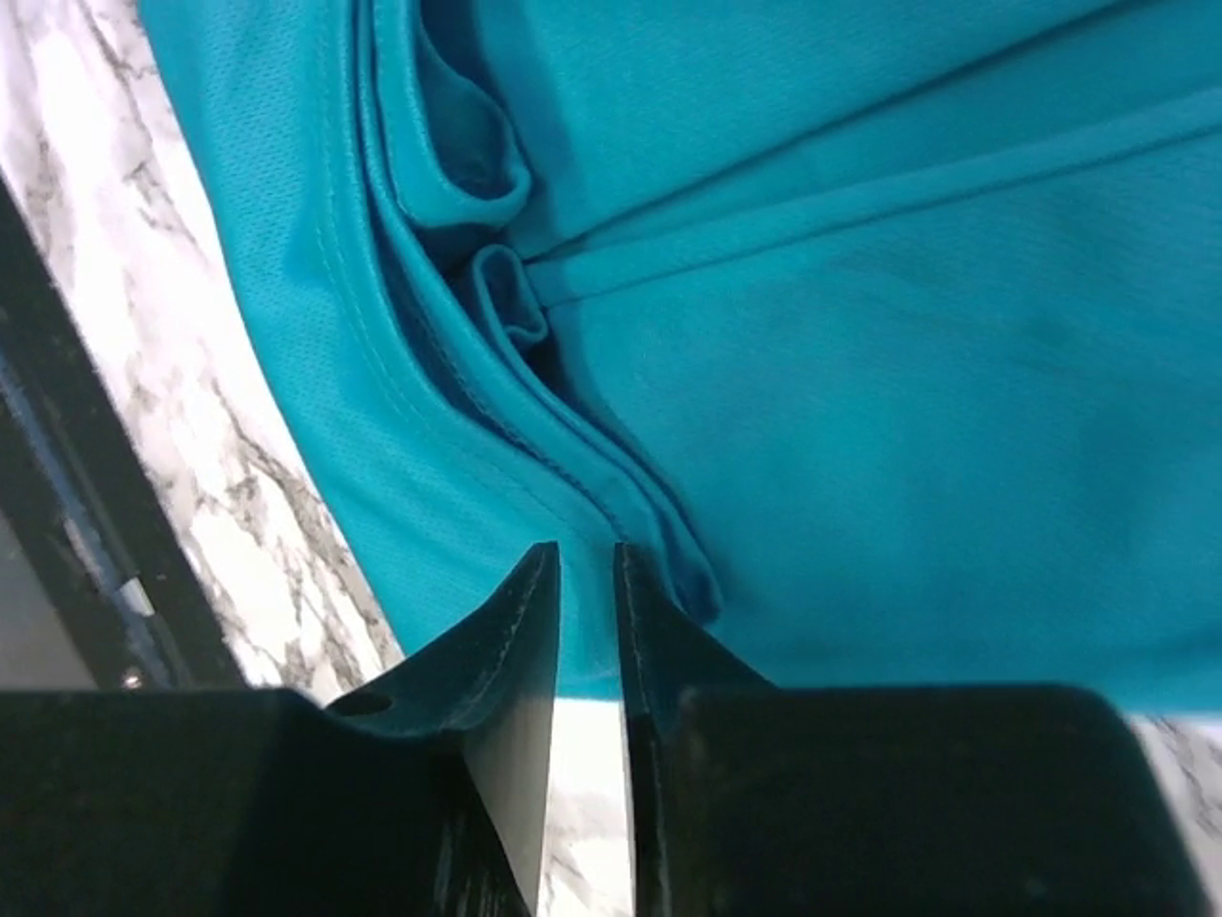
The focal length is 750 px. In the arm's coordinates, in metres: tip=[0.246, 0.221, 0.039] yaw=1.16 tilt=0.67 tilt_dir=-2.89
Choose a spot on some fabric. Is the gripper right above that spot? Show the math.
Fabric: at (821, 300)
Where the gripper would land: (603, 545)
Error right in the picture ≈ 0.039 m
Error up in the picture ≈ 0.051 m
Picture right, in the arm's axes = (cos(yaw), sin(yaw)) = (cos(1.16), sin(1.16)) = (0.399, 0.917)
Picture up, in the arm's axes = (-sin(yaw), cos(yaw)) = (-0.917, 0.399)
Move = error right × picture right + error up × picture up = 0.039 × (0.399, 0.917) + 0.051 × (-0.917, 0.399) = (-0.031, 0.056) m
New position = tip + move = (0.246, 0.221) + (-0.031, 0.056) = (0.215, 0.277) m
Length of the move = √((-0.031)² + 0.056²) = 0.064 m
Lined up (within 0.02 m)? 0.064 ≥ 0.02, so no
